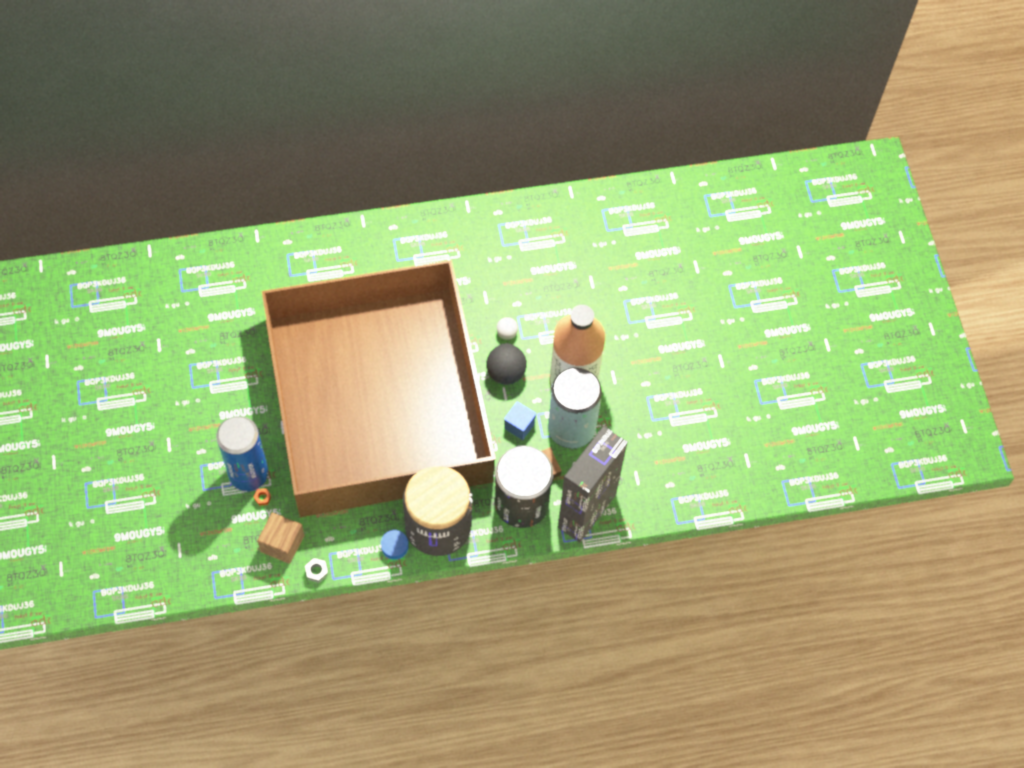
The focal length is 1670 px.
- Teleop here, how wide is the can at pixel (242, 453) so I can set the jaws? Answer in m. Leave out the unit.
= 0.05
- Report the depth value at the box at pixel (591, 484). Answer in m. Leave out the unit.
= 2.06
